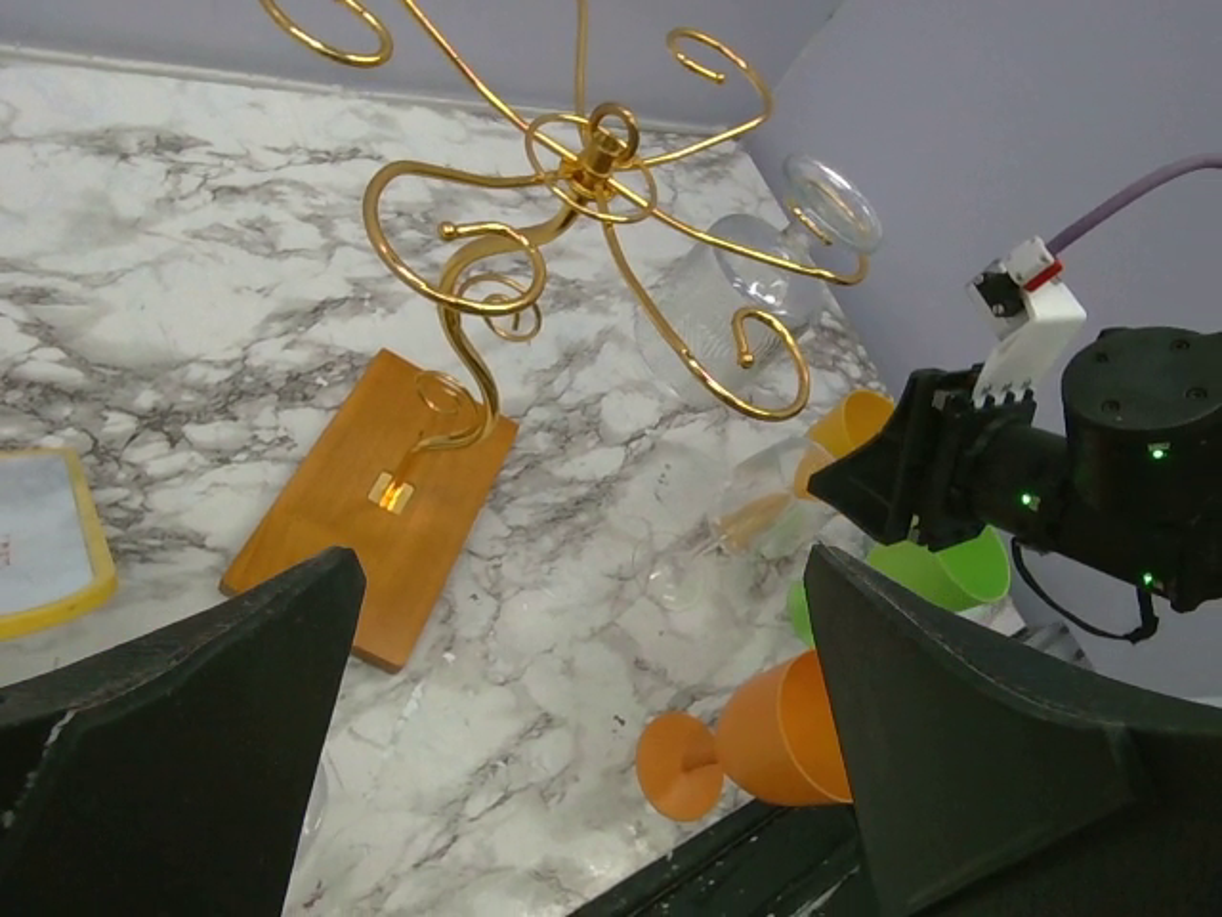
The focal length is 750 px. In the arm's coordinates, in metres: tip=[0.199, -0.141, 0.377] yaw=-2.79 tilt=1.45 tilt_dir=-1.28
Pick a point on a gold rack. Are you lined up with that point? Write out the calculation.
Gold rack: at (587, 186)
Going straight down, the gripper lands at: (310, 806)
Offset right in the image ~ 0.018 m
Offset up in the image ~ 0.184 m
Image right, in the arm's axes = (cos(yaw), sin(yaw)) = (cos(-2.79), sin(-2.79)) = (-0.939, -0.344)
Image up, in the arm's axes = (-sin(yaw), cos(yaw)) = (0.344, -0.939)
Move = offset right * image right + offset up * image up = 0.018 * (-0.939, -0.344) + 0.184 * (0.344, -0.939) = (0.046, -0.179) m
New position = tip + move = (0.199, -0.141) + (0.046, -0.179) = (0.245, -0.320) m
Distance to move = sqrt(0.046**2 + (-0.179)**2) = 0.185 m
Lined up (within 0.02 m)? 0.185 >= 0.02, so no
